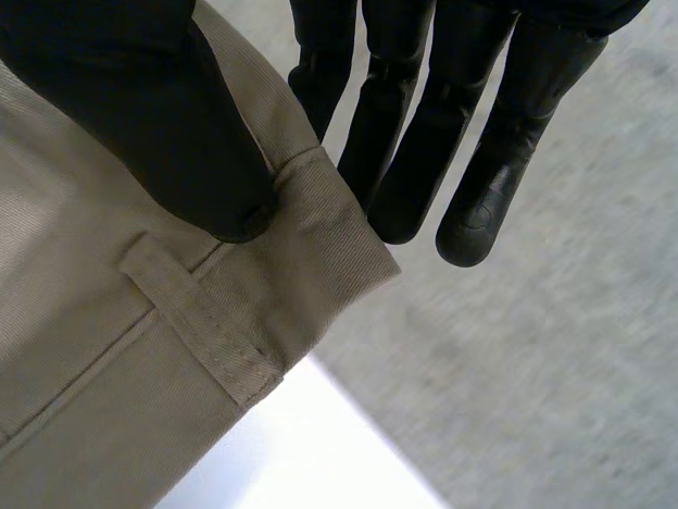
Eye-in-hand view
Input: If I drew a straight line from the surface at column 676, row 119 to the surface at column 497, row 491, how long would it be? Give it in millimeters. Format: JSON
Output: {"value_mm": 516}
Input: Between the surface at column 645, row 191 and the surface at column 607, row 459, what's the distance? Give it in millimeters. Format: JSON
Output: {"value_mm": 335}
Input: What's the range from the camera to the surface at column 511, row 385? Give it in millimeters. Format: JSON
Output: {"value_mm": 568}
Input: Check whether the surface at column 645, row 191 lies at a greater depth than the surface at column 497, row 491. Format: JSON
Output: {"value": false}
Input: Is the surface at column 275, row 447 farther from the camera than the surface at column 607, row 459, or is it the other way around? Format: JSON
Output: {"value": "surface at column 607, row 459"}
